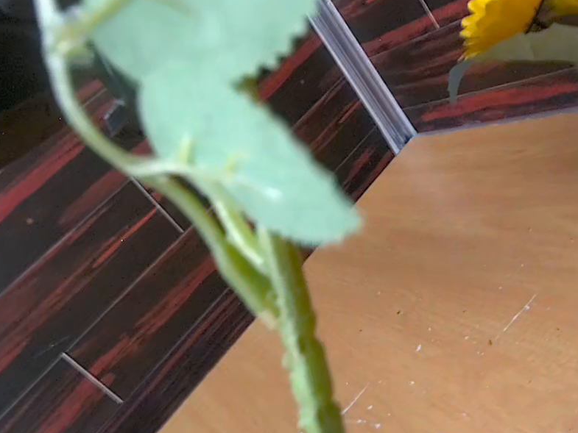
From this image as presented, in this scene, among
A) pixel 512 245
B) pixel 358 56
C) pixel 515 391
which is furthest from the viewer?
pixel 358 56

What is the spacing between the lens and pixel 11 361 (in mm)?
759

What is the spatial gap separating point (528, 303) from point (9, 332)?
0.69 meters

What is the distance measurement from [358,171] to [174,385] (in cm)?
47.6

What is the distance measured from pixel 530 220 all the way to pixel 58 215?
2.114ft

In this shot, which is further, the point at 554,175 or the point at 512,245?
the point at 554,175

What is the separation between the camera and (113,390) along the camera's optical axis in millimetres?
808

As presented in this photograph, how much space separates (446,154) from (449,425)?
1.525 ft

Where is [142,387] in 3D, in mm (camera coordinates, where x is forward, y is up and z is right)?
(823, -249, -220)

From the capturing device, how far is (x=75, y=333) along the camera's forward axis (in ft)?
2.58

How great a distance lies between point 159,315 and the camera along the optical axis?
0.83 meters

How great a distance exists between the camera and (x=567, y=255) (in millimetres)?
426

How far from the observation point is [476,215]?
0.58 meters

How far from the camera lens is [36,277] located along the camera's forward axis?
76.5cm

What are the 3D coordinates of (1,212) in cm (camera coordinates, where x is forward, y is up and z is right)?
(74.6, 0.6, -38.4)

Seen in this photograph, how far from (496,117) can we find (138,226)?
589 mm

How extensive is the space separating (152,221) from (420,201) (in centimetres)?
42.0

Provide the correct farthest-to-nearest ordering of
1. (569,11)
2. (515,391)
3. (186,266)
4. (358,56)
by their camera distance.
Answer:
(358,56), (186,266), (515,391), (569,11)

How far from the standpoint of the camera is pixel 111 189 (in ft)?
2.61

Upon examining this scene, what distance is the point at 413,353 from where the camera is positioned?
482mm

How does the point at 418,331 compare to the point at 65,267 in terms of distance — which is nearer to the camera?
the point at 418,331

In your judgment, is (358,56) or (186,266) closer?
(186,266)

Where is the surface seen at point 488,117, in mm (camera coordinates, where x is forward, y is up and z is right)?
(764, 151, 329)
